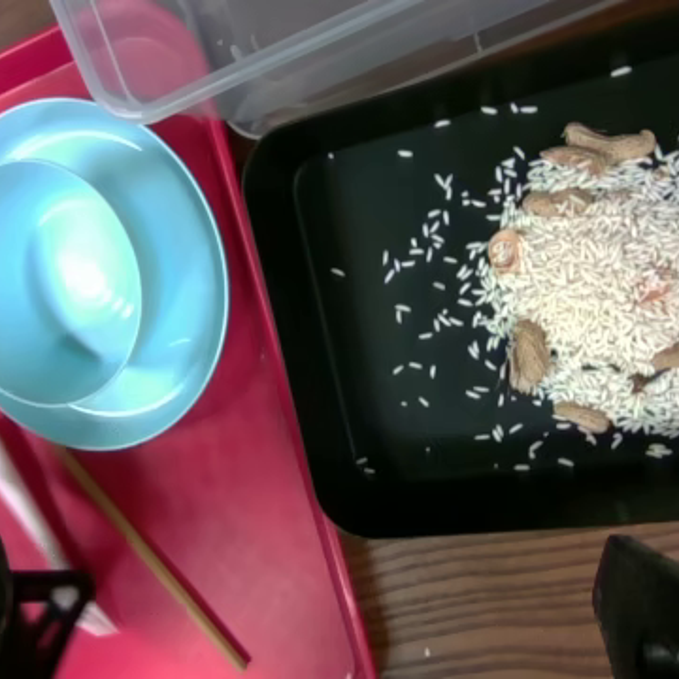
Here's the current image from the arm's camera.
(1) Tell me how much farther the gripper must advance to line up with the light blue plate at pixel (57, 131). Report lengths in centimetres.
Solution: Approximately 25.7 cm.
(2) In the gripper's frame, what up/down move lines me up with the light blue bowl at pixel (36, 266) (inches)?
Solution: The gripper should go 1.4 in down.
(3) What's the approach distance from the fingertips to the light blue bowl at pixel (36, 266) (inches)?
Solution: About 10.1 in, forward only.
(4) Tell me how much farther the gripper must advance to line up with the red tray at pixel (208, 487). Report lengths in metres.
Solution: Roughly 0.207 m.
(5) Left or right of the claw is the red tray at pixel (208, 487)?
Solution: Confirmed: left.
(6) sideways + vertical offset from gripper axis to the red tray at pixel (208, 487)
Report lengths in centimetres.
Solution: Shift 5.4 cm to the left and 14.9 cm down.
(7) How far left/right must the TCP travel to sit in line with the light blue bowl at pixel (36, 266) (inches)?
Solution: From here, 5.9 in to the left.
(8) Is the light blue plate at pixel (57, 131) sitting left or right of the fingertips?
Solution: Easy: left.
